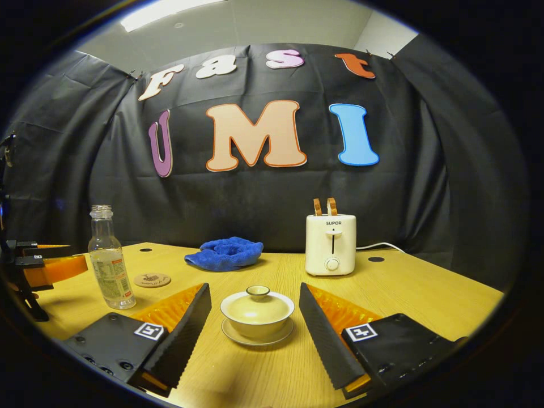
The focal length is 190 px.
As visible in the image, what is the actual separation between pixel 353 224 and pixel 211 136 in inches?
24.99

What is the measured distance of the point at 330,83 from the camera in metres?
0.655

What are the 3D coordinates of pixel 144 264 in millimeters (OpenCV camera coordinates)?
(-392, 213, 437)

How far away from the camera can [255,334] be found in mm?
163

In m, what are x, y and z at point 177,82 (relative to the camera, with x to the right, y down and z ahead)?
(-0.468, -0.721, 0.651)

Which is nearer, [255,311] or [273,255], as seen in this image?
[255,311]

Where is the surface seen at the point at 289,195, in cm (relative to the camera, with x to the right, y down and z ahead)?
(6.7, -3.7, 67.6)

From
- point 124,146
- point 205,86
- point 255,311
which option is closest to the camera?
point 255,311

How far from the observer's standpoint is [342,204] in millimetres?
648

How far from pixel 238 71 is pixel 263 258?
0.999 meters

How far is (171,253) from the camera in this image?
60.1 centimetres

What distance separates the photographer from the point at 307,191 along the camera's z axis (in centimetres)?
67.1

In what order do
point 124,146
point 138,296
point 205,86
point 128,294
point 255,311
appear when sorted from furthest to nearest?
point 205,86
point 124,146
point 138,296
point 128,294
point 255,311

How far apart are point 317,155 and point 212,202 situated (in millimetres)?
454

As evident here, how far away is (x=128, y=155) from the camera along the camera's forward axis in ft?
1.901

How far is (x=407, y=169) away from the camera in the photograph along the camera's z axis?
0.570m

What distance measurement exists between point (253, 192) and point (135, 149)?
0.555 m

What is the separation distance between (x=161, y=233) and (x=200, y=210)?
0.760ft

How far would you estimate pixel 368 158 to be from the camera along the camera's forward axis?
0.623 meters

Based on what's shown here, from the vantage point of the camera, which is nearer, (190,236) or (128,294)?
(128,294)

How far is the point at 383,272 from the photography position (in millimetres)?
400

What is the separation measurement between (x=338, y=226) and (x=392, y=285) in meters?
0.218

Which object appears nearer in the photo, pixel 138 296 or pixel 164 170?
pixel 138 296
